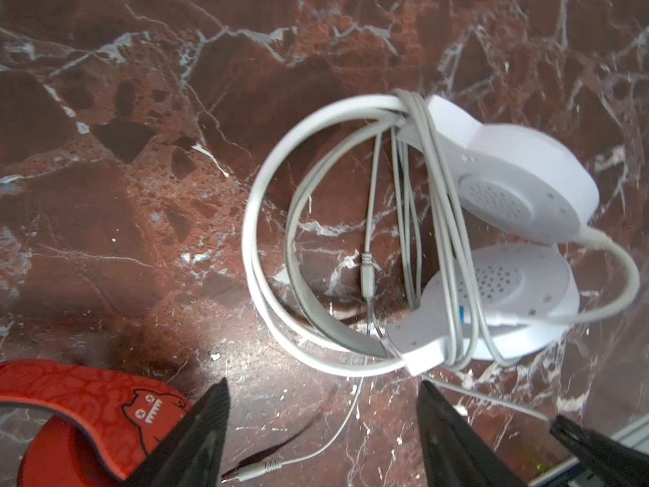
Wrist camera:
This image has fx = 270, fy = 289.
As far as I can tell, pixel <7, 79> is 14.0 cm from the camera.
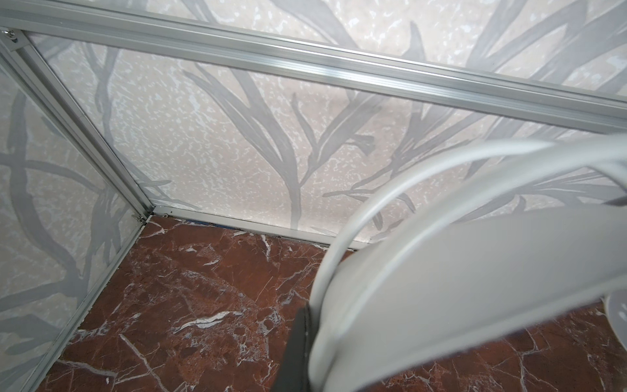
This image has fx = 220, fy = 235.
As far as I can tell, pixel <84, 69> is 32.7 cm from the camera.
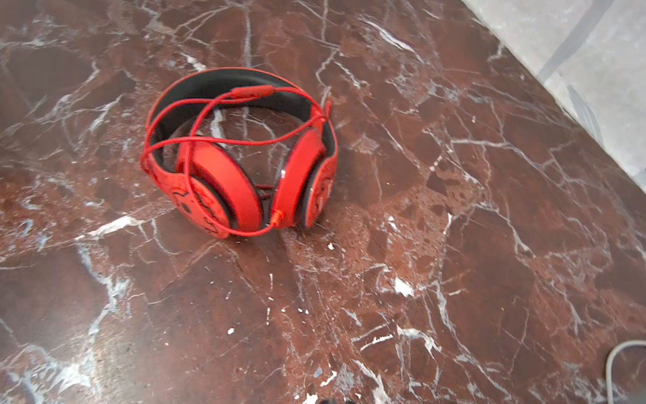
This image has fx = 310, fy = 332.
As far as I can tell, pixel <274, 257> is 29.3 cm from the camera.
